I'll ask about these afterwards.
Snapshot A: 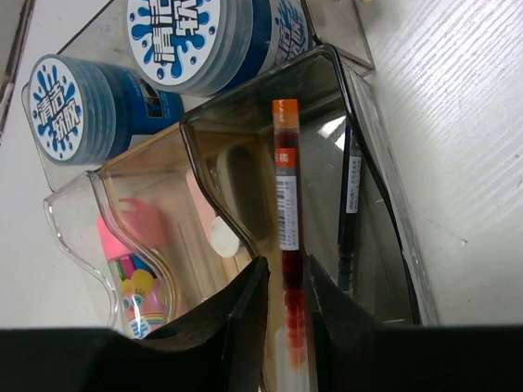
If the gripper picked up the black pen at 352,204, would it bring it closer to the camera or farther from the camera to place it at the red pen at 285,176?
Closer.
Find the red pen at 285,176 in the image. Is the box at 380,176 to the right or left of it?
Right.
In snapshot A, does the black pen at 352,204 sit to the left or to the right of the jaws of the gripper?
Right.
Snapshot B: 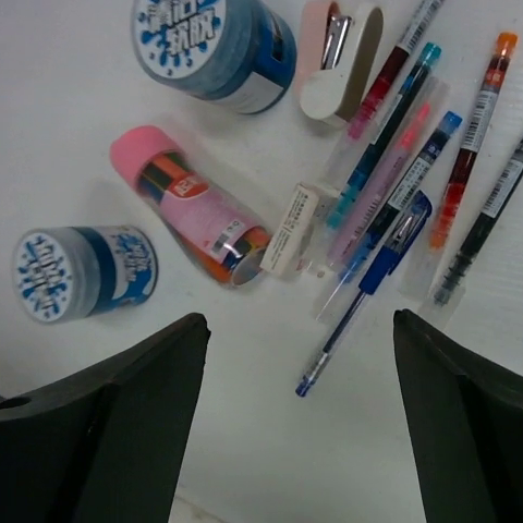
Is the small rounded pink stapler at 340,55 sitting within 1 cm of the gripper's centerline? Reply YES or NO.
NO.
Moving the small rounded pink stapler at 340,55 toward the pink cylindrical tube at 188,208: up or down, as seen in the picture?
Down.
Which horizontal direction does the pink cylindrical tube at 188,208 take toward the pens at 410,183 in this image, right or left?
Right.
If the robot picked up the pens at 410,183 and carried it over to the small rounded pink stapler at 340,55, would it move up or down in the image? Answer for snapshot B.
Up.
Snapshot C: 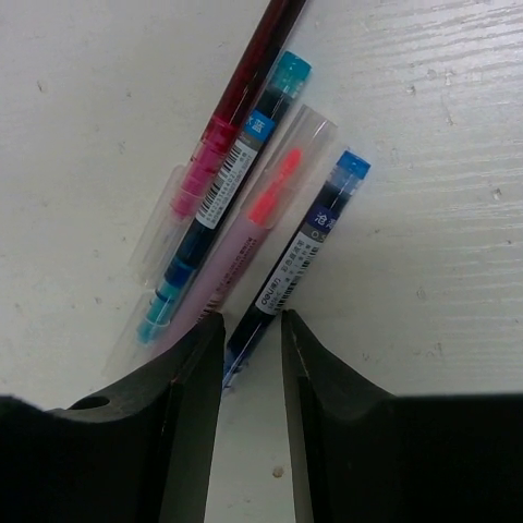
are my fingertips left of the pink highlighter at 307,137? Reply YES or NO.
YES.
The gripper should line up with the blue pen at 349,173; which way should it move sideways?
Right.
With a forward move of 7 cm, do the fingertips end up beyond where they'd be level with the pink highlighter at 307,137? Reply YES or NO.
YES.
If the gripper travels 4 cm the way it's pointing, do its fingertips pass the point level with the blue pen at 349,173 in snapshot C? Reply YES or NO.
YES.
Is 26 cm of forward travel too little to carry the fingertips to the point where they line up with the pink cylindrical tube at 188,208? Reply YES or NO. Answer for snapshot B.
NO.
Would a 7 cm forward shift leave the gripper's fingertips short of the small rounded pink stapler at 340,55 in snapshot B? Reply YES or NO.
YES.
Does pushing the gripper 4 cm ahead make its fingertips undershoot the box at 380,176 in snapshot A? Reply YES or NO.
NO.
